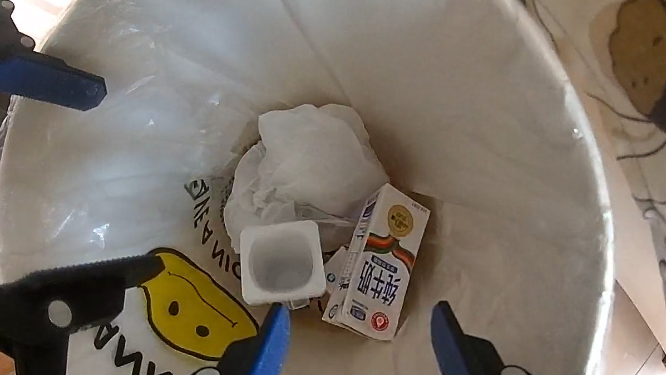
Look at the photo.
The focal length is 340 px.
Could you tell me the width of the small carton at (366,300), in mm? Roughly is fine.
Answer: 53 mm.
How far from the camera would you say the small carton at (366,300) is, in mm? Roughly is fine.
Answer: 252 mm.
